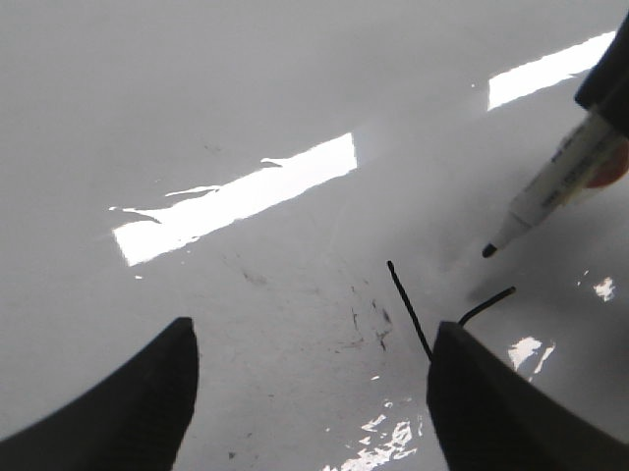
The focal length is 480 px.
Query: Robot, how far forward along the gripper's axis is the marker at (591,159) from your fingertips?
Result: It's 8.7 centimetres.
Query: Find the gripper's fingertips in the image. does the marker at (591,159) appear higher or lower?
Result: In the image, the marker at (591,159) appears higher than the gripper's fingertips.
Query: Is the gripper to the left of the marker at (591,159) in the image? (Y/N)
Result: Y.
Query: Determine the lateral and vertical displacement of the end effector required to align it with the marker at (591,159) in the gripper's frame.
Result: Move 10.9 centimetres to the right and 2.6 centimetres up.
